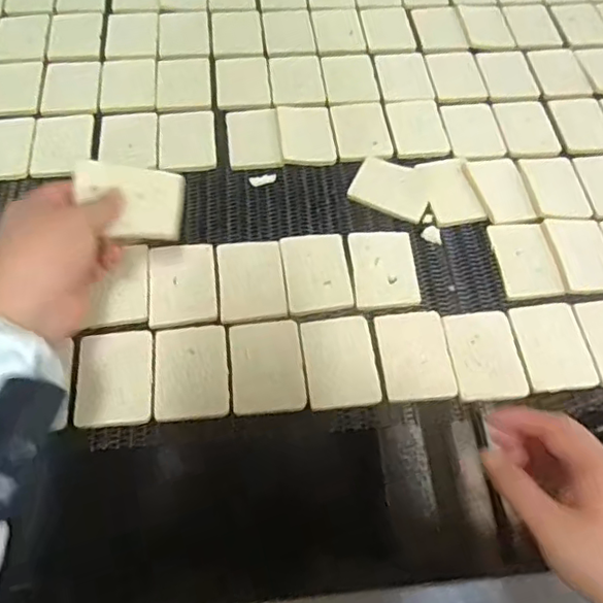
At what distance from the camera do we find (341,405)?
487 millimetres

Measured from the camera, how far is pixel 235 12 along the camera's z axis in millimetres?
727

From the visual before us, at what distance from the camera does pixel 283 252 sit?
554 mm

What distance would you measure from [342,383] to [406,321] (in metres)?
0.08

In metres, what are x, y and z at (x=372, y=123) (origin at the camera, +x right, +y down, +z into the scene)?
(0.077, -0.192, 0.641)

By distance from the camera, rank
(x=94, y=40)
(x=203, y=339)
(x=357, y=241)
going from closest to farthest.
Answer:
(x=203, y=339)
(x=357, y=241)
(x=94, y=40)

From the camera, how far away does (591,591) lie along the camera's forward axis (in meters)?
0.36

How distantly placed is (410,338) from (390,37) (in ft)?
1.31

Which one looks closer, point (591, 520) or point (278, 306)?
point (591, 520)

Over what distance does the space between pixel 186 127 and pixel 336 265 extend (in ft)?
0.76

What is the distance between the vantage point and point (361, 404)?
488mm

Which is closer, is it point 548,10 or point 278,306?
point 278,306

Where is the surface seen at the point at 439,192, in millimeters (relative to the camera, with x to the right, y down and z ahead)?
(137, -109, 593)

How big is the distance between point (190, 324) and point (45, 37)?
1.389 ft

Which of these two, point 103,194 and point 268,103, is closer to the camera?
point 103,194

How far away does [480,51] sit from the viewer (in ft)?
2.31

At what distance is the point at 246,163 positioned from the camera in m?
0.61

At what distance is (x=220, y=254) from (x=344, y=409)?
0.596 ft

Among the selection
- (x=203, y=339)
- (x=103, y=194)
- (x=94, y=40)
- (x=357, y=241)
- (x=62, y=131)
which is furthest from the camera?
(x=94, y=40)

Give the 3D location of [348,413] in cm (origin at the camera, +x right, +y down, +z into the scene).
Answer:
(3.8, 9.0, 49.0)

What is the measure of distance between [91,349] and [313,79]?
381 mm

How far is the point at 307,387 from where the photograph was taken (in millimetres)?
490

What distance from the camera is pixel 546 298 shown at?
537mm
